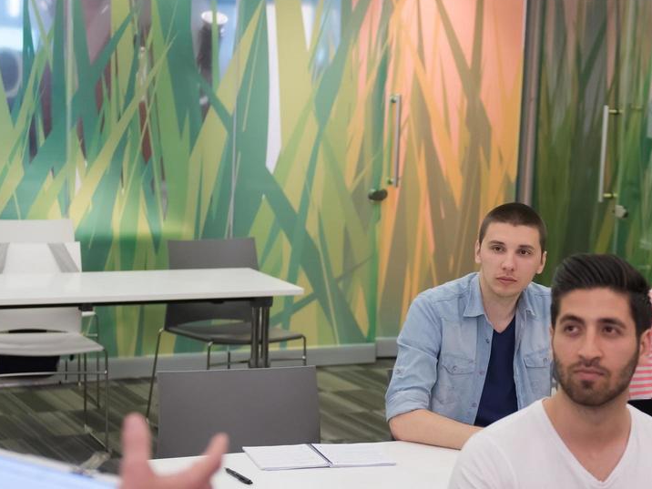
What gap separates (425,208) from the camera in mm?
8595

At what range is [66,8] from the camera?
24.5ft

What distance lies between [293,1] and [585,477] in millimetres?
6023

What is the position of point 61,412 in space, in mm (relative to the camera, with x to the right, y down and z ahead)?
(-1402, 893, 7049)

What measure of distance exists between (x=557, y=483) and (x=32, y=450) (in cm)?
425

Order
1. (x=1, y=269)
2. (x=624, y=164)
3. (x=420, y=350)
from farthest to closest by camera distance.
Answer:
(x=624, y=164) → (x=1, y=269) → (x=420, y=350)

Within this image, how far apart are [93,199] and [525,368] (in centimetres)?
435

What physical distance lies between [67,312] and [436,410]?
306 cm

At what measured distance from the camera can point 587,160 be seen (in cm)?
810

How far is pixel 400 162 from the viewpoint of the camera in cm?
846

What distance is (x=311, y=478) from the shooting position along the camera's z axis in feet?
10.4

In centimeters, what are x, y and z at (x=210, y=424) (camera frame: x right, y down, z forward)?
(-32, 50, 366)

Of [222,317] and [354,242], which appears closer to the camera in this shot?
[222,317]

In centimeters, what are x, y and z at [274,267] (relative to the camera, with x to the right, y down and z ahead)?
(-32, 14, 817)

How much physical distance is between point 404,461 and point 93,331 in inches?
150

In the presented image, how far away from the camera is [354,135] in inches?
327

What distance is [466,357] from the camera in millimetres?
3735

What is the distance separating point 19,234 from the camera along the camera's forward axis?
21.8 ft

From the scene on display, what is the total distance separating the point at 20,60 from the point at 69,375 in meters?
1.77

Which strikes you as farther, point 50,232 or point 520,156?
point 520,156

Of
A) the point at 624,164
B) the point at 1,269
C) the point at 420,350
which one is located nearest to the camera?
the point at 420,350

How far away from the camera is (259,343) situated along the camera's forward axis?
20.7ft

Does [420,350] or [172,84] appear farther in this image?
[172,84]
